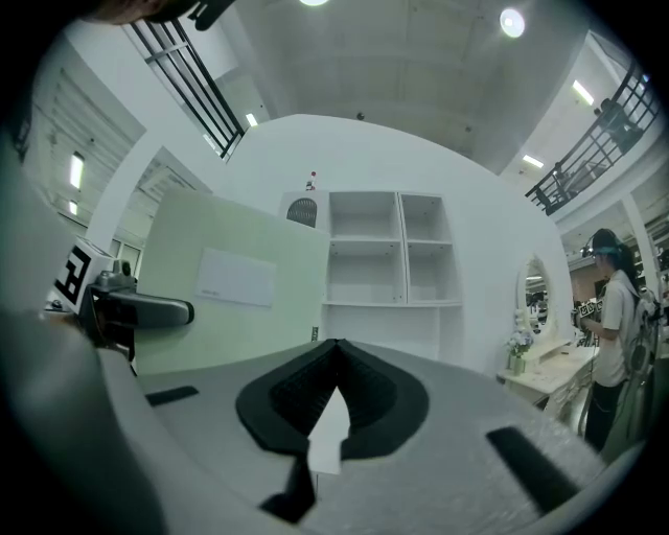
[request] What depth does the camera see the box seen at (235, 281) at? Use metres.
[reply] about 0.161 m
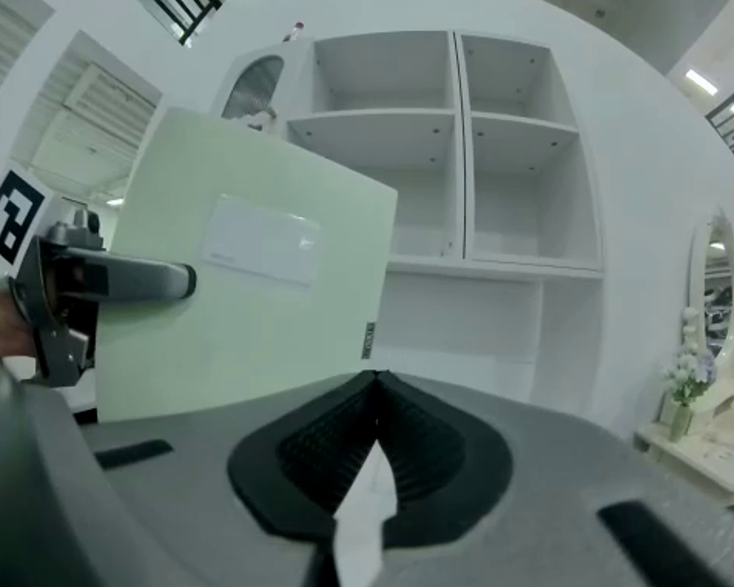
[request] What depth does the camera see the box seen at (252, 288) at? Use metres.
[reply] about 0.165 m
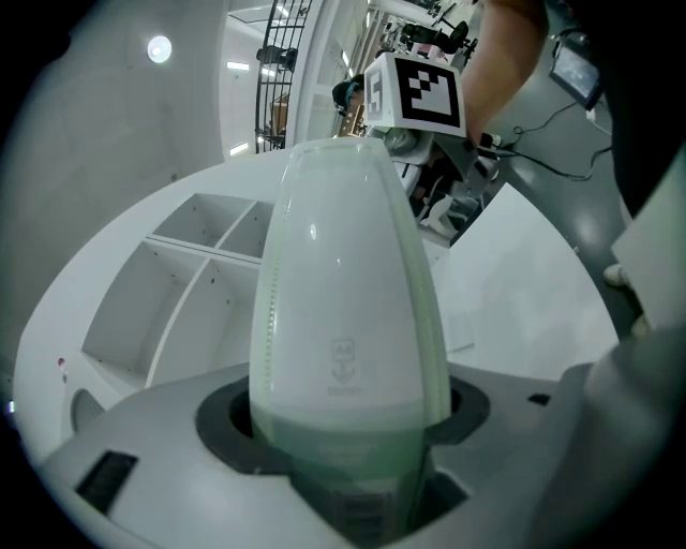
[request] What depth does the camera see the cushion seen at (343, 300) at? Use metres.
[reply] about 0.069 m
